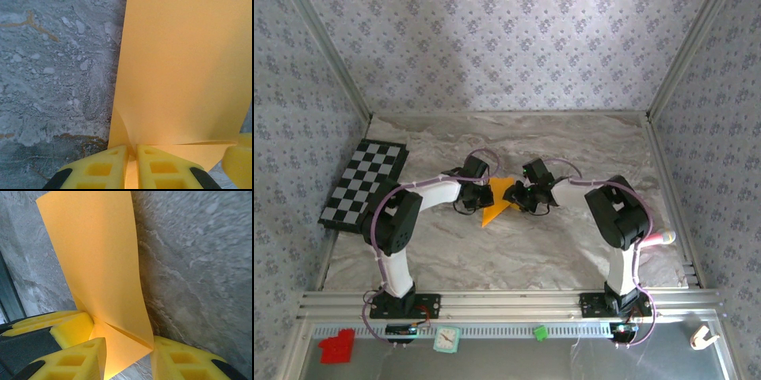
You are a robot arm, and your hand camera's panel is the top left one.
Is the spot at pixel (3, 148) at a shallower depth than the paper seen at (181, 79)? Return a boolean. True
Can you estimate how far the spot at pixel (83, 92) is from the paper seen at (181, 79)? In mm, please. Approximately 55 mm.
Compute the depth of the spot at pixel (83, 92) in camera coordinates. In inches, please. The spot at pixel (83, 92) sits about 3.0 in away.
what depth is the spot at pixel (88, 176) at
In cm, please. Looks like 5.8 cm.
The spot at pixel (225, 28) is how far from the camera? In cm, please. It's 9.2 cm away.
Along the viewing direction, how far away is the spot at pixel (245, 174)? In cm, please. Approximately 7.9 cm.
